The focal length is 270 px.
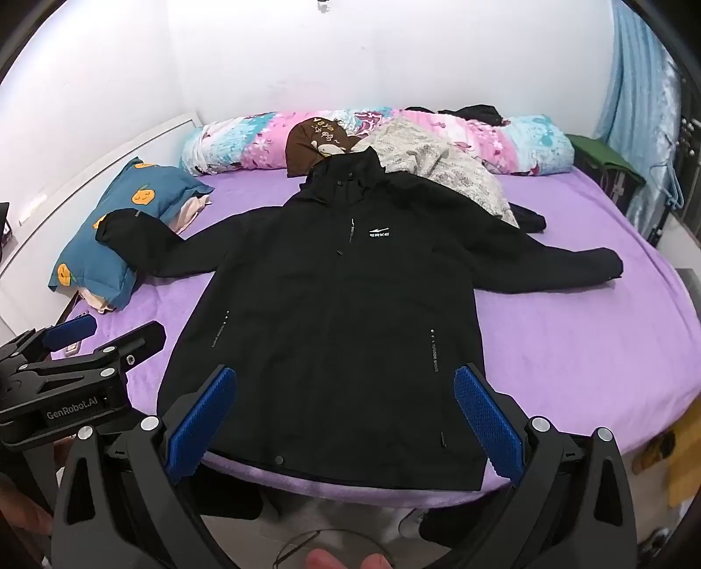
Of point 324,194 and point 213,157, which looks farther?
point 213,157

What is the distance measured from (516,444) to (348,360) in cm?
36.3

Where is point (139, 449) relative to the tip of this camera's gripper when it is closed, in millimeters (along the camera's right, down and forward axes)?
(-62, 10, -77)

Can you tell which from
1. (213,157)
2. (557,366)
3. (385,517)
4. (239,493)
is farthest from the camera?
(213,157)

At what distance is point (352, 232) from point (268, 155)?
0.669 metres

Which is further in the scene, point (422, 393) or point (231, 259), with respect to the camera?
point (231, 259)

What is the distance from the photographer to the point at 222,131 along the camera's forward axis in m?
1.074

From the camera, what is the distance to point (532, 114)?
3.182 ft

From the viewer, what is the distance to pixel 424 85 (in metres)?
1.027

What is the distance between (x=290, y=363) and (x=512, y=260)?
0.516m

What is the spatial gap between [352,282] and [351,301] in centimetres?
5.2

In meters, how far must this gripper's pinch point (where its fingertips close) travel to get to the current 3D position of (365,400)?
0.269

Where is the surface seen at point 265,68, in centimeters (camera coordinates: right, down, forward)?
(-43.7, -121.1, 102.9)

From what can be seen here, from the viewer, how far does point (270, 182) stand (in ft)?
3.199

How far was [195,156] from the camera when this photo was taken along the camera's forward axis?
106.5cm

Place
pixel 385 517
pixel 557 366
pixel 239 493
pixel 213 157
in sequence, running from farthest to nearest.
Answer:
pixel 213 157 → pixel 385 517 → pixel 239 493 → pixel 557 366

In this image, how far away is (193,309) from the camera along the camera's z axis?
509 mm

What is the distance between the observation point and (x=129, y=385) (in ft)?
1.326

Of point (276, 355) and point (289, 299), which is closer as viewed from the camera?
point (276, 355)

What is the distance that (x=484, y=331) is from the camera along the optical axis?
43.4cm

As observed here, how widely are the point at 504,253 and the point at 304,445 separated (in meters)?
0.559

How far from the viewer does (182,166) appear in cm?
111.0

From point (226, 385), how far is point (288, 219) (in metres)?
0.639

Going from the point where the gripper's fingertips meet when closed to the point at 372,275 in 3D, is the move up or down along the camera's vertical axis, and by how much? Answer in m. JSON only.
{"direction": "up", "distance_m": 0.071}

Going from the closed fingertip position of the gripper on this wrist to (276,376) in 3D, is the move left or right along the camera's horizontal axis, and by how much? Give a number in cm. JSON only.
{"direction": "left", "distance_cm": 11.3}

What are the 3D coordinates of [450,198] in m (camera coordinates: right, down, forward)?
(0.246, -0.224, 0.578)

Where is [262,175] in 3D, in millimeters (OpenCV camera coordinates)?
(-359, -507, 1042)
